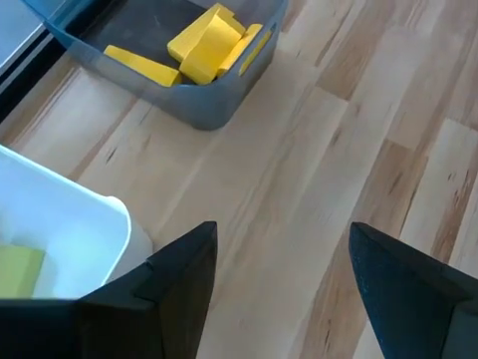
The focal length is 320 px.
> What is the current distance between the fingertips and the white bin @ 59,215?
I estimate 23.0 centimetres.
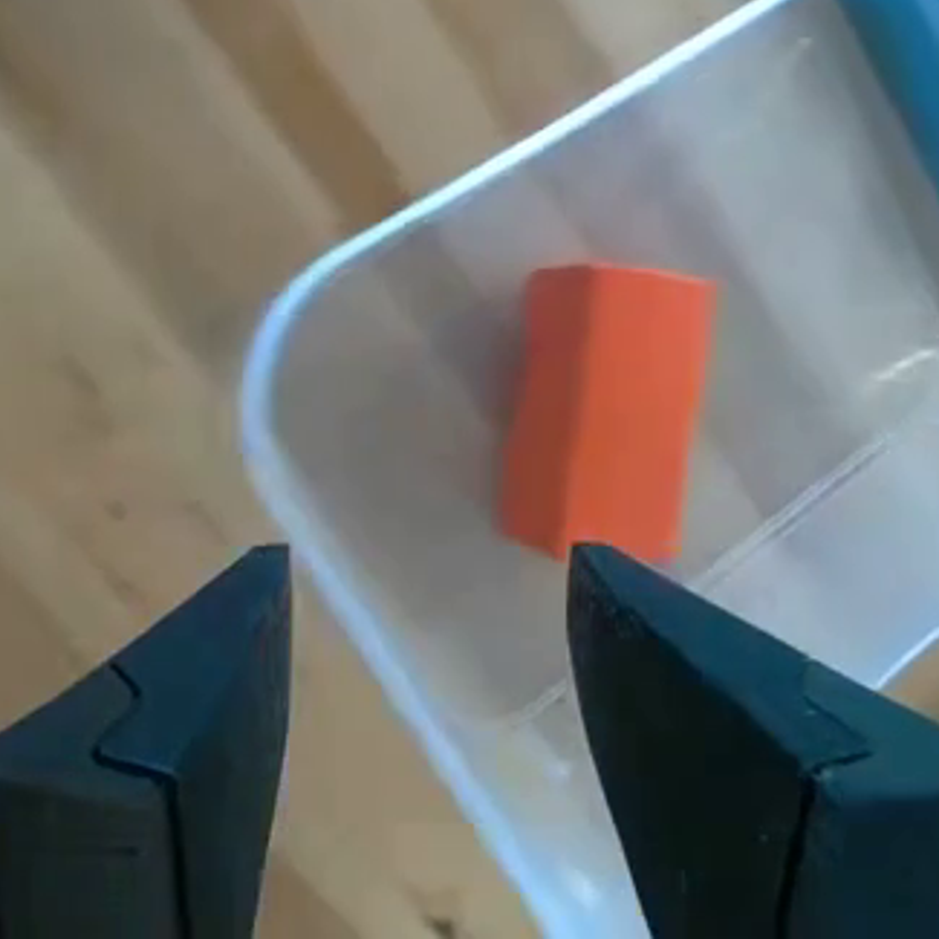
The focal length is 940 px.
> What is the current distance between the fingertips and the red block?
I estimate 9.7 centimetres.
